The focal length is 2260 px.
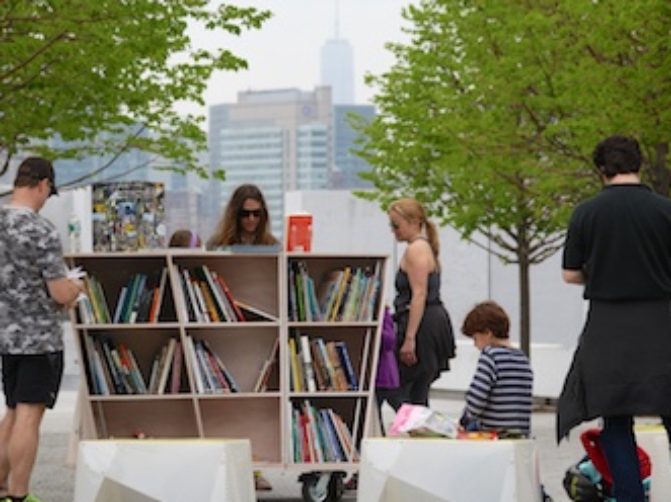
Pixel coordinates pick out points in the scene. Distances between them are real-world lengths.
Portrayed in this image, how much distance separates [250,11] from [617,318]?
475 inches

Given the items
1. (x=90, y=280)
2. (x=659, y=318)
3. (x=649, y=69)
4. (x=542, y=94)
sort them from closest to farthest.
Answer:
1. (x=659, y=318)
2. (x=90, y=280)
3. (x=649, y=69)
4. (x=542, y=94)

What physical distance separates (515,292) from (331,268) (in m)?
35.8

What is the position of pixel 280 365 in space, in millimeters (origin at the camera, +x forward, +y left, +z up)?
(14554, 353, -739)

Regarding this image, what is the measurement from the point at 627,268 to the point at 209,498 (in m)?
2.82

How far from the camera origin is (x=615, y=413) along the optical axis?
446 inches

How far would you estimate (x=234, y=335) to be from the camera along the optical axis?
14786 millimetres

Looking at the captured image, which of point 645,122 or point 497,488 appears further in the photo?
point 645,122

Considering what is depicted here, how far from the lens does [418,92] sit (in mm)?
34047

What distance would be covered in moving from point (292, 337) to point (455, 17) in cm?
1816

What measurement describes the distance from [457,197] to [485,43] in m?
4.21

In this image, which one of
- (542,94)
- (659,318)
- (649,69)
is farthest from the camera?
(542,94)

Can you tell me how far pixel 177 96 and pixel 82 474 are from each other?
1265cm

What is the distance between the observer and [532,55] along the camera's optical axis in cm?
2843

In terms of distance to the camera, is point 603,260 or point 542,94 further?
point 542,94

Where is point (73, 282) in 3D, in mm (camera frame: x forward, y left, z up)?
(12726, 1480, -178)

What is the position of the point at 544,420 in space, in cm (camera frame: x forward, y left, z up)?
(2906, -268, -217)

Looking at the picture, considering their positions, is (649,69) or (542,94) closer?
(649,69)

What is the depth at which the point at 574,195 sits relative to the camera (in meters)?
30.7

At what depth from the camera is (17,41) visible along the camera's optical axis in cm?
1728

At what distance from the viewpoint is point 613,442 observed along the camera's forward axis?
11.6 m

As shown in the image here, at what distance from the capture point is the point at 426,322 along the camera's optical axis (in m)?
15.1

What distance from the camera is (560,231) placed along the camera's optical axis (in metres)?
35.8
